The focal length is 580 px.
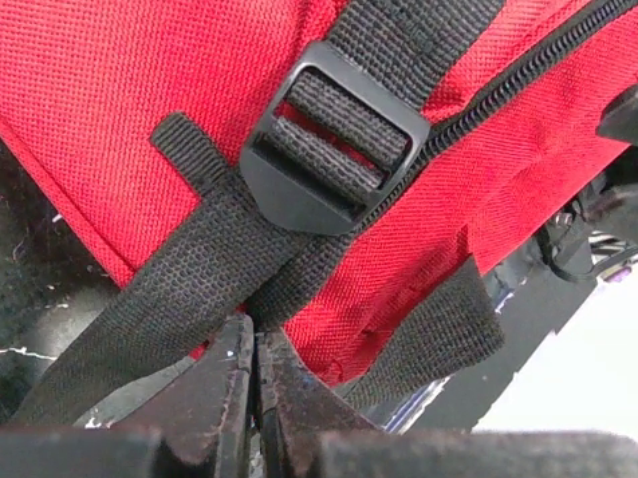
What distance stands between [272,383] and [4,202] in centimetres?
14.7

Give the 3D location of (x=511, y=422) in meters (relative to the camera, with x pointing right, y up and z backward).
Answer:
(0.130, -0.126, -0.404)

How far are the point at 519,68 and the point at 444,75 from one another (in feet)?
0.068

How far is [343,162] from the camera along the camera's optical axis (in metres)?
0.120

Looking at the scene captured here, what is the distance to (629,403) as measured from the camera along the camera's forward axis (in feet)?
1.690

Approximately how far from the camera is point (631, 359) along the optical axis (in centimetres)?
51.3

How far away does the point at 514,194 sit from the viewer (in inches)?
8.12

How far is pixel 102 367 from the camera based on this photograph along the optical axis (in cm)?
14.6

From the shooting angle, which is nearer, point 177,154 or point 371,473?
point 371,473

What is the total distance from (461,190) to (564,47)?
46mm

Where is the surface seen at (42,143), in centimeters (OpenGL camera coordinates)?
(-6.2, 2.1, -12.5)

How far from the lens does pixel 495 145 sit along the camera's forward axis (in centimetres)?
17.3

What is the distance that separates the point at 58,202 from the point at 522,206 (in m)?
0.154

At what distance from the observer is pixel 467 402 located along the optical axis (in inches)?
14.48

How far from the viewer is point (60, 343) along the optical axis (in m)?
0.209

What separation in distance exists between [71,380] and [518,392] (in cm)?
33.0

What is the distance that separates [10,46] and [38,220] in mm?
98

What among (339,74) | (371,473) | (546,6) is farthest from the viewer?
(546,6)

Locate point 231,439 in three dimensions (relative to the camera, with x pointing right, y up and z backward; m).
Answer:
(-0.012, -0.026, -0.074)

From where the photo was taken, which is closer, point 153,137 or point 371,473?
point 371,473

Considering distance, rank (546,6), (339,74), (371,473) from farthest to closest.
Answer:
(546,6) → (339,74) → (371,473)

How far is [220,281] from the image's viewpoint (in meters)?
0.135
